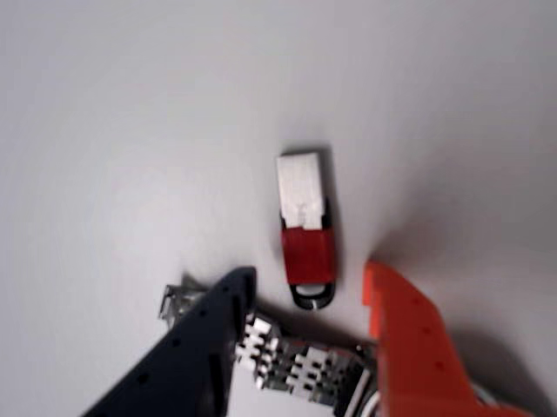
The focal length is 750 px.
Depth reading at the point at 457,107, in mm? No need to be exact.
Answer: about 146 mm
Measure the straight-line distance from the point at 50,168 to the point at 398,43. Give it in mm. No need to be exact.
Answer: about 80 mm
How much is the distance from the point at 457,107 to the point at 444,114, in mm? No need to be exact.
Answer: about 3 mm
